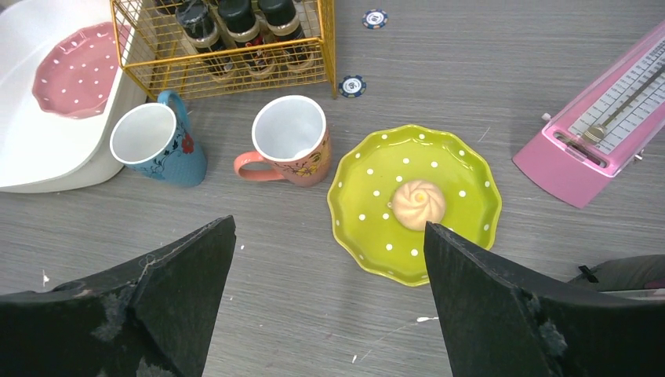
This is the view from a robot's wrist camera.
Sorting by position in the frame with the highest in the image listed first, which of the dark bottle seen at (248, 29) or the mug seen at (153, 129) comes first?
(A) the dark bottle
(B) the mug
A

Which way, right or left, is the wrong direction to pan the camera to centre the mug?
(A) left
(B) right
B

